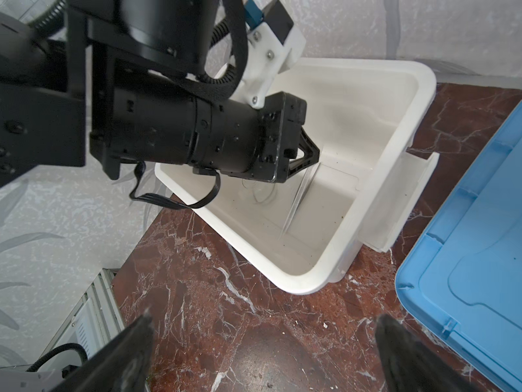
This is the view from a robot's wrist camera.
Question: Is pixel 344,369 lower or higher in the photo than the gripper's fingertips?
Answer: lower

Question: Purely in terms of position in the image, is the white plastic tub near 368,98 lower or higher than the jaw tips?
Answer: higher

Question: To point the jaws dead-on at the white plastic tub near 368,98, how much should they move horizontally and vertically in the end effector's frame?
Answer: right: 0.128 m and up: 0.068 m

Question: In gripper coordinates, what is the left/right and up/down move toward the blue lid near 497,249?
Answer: right: 0.276 m and down: 0.078 m

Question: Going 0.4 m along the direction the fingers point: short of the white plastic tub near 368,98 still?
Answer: nope

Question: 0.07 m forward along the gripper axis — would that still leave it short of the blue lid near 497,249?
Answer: yep

